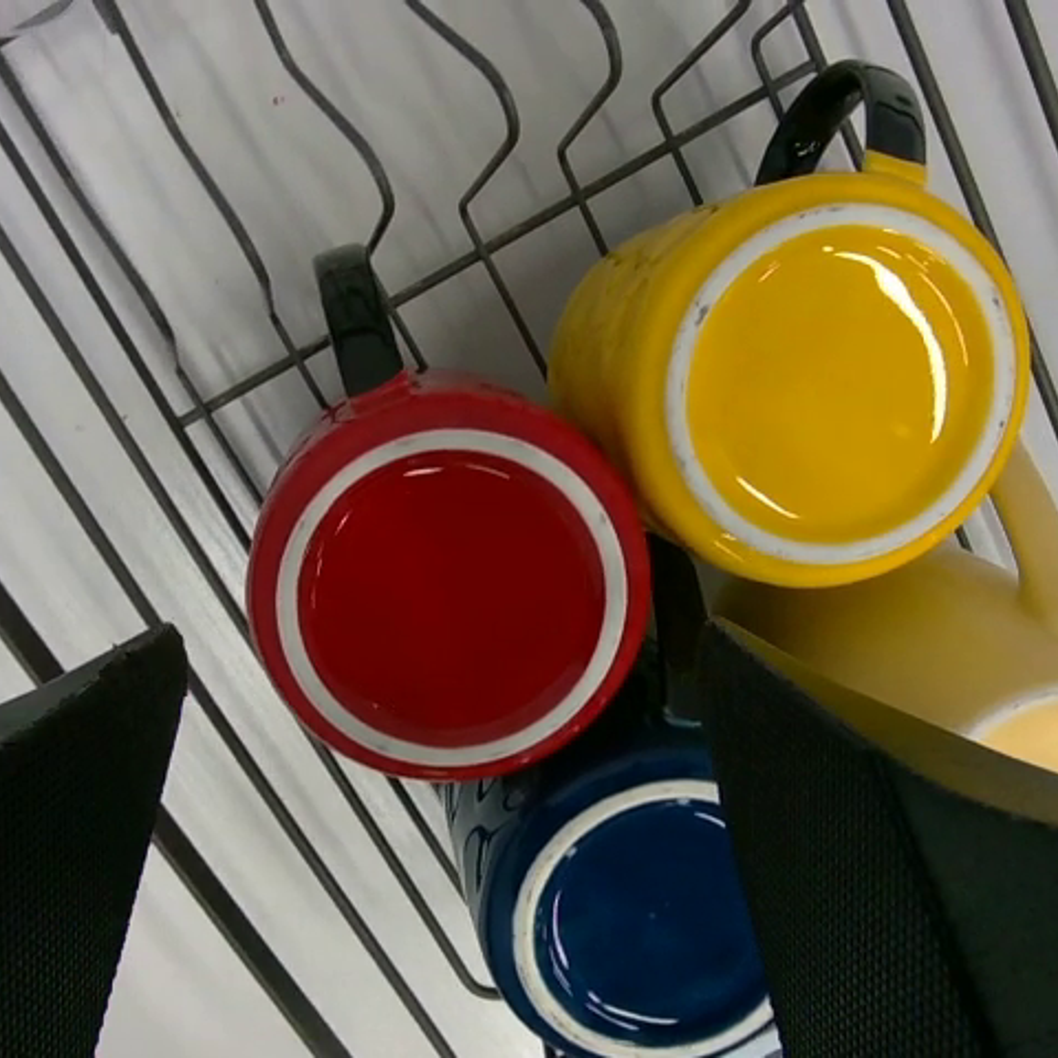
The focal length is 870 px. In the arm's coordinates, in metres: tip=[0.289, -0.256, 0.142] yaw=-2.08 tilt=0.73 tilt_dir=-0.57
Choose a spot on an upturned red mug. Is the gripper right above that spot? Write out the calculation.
Upturned red mug: pixel (441, 567)
Where the gripper would land: (428, 607)
Offset right in the picture ~ 0.003 m
Offset up in the picture ~ 0.009 m
Picture right, in the arm's axes = (cos(yaw), sin(yaw)) = (cos(-2.08), sin(-2.08)) = (-0.487, -0.873)
Picture up, in the arm's axes = (-sin(yaw), cos(yaw)) = (0.873, -0.487)
Move = offset right * picture right + offset up * picture up = 0.003 * (-0.487, -0.873) + 0.009 * (0.873, -0.487) = (0.006, -0.007) m
Target = tip + move = (0.289, -0.256) + (0.006, -0.007) = (0.295, -0.263) m
Length of the move = sqrt(0.006**2 + (-0.007)**2) = 0.009 m
Lined up (within 0.02 m)? 0.009 < 0.02, so yes
